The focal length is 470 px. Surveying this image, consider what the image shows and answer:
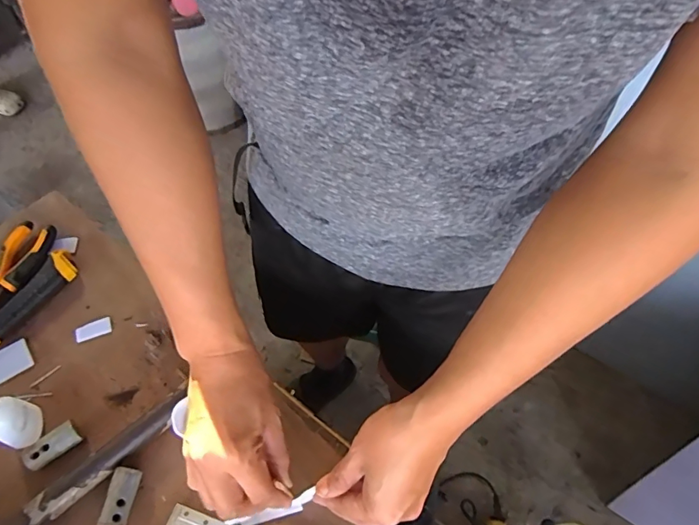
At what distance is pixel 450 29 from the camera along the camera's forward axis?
222mm

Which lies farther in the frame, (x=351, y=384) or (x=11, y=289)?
(x=351, y=384)

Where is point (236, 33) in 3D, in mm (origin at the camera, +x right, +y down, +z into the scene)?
(-63, -127, 261)

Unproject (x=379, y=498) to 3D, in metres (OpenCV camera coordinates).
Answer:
(0.023, 0.183, 0.359)

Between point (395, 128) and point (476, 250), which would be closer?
point (395, 128)

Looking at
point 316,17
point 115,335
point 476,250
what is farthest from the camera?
point 115,335

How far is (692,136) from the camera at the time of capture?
245 millimetres

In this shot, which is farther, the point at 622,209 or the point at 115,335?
the point at 115,335

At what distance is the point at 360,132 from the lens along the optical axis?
27.7 centimetres

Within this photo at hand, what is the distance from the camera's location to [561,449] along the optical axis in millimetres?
1198

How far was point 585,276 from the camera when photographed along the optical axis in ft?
0.970

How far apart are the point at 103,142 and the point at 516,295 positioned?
0.300 metres

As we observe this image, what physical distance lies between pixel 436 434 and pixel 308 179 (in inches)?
8.52

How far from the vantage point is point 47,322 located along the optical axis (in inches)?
21.33

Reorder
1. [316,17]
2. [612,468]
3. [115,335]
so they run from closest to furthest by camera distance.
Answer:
[316,17], [115,335], [612,468]

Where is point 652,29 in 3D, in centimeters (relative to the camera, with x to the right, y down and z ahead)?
(12.2, -9.4, 19.3)

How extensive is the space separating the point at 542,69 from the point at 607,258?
5.23 inches

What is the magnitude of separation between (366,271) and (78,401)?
332 mm

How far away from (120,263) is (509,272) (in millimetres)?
484

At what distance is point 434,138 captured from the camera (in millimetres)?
258

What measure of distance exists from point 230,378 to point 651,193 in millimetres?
311

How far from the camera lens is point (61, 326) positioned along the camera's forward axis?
539 mm

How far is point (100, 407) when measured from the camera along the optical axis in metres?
0.488
